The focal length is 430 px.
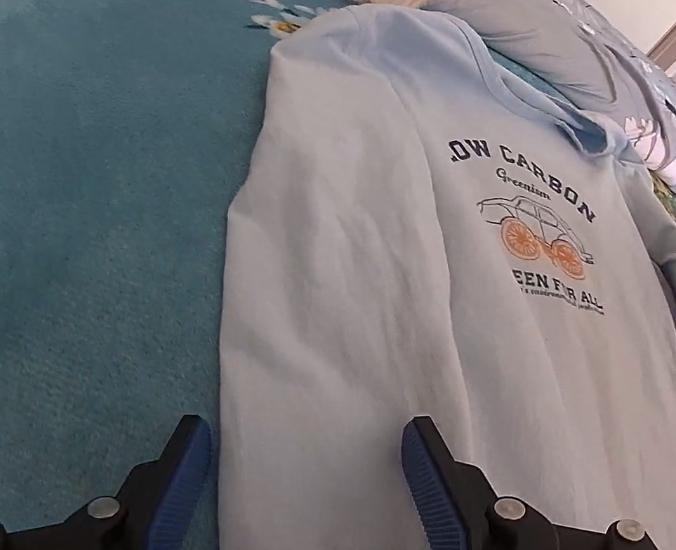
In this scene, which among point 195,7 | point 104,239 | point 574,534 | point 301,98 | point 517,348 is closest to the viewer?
point 574,534

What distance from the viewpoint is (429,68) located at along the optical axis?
25.4cm

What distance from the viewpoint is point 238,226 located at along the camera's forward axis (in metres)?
0.156

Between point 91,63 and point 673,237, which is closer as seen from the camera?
point 91,63

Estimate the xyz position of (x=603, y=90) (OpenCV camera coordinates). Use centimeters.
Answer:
(30.2, -21.3, 38.8)

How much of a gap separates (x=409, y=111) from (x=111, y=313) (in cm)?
18.6

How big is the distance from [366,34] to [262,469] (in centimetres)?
22.8

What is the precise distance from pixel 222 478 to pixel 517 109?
0.317 metres

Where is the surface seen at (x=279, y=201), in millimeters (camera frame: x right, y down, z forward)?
(-22, -28, 162)

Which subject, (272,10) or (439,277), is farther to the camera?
(272,10)

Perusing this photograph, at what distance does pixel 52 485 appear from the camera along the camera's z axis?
0.302 ft

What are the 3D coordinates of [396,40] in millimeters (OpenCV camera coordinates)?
(38, -144, 235)

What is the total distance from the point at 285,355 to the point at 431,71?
0.214m

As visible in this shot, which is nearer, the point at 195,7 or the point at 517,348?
the point at 517,348

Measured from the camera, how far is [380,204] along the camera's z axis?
170 mm

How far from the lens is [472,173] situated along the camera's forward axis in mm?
231

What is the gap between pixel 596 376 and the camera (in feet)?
0.634

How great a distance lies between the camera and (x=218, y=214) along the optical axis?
6.26 inches

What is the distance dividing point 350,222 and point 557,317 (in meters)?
0.121

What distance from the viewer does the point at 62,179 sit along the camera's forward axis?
0.461ft

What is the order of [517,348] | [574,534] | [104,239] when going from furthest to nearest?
[517,348] → [104,239] → [574,534]

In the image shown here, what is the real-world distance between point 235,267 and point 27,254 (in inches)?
2.99

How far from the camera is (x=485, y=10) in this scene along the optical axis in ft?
1.138
